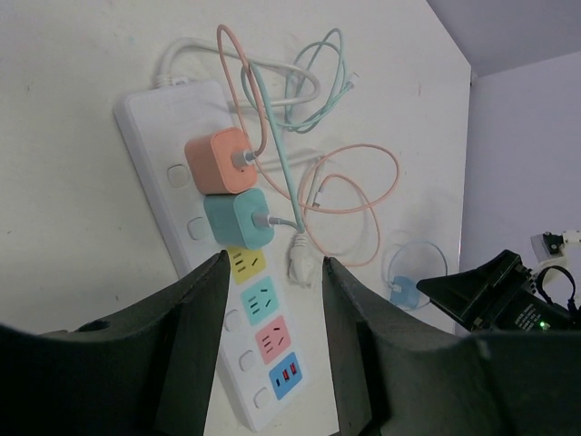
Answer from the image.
Prompt: Suppose a cable pulls the teal plug at <229, 213> and the white plug at <301, 268> toward the lens at the same speed. Does the teal plug at <229, 213> arrive first?
Response: Yes.

Prompt: Which would a tape measure from the camera show a bigger reading for, the white plug at <301, 268> or the teal plug at <229, 213>?
Response: The white plug.

